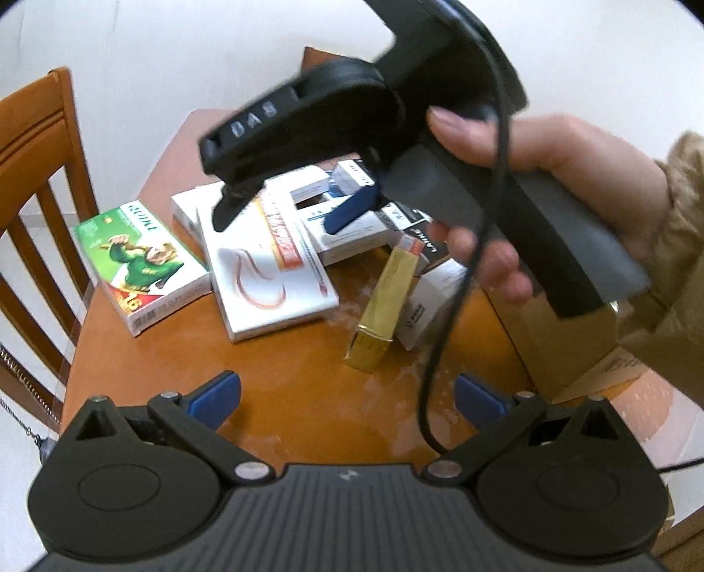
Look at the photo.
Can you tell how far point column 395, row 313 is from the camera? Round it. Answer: 0.22 m
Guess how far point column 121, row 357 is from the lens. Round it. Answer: 0.18 m
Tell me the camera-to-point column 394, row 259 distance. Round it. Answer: 0.27 m
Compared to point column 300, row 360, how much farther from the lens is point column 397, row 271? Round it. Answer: 0.04 m
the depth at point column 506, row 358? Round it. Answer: 0.29 m
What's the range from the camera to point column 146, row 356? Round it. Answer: 0.19 m
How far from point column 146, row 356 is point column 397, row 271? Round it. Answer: 0.20 m
